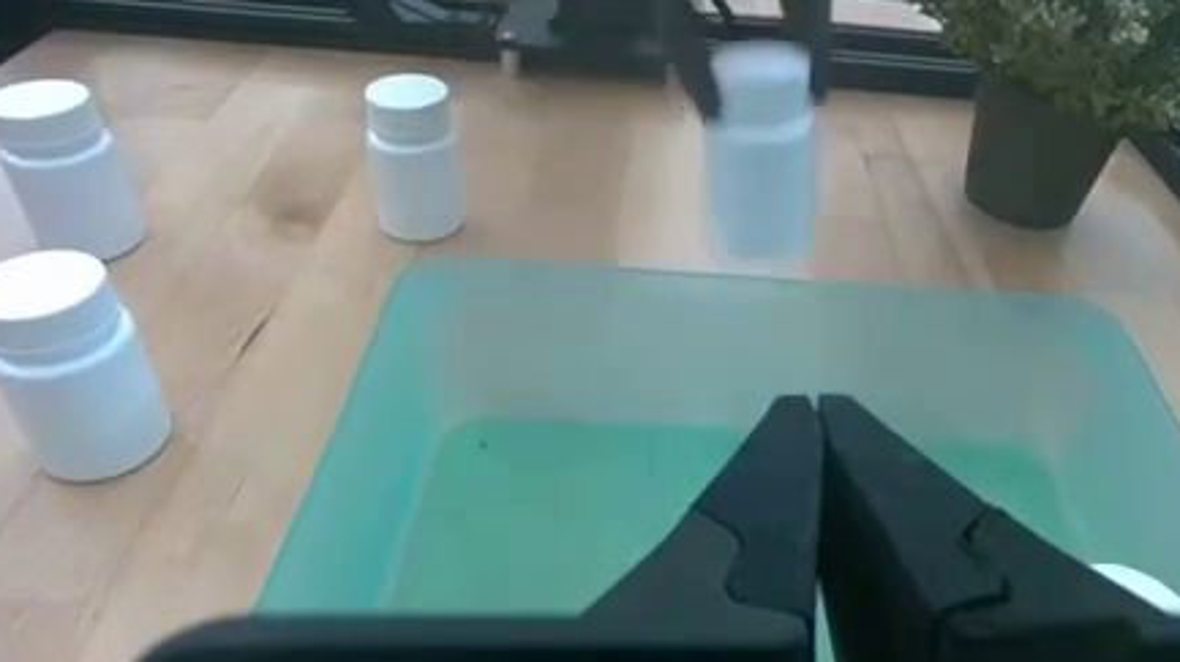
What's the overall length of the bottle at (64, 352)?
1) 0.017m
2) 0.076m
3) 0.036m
2
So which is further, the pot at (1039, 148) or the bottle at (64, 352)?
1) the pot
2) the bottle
1
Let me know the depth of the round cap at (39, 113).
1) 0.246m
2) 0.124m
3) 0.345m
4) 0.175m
3
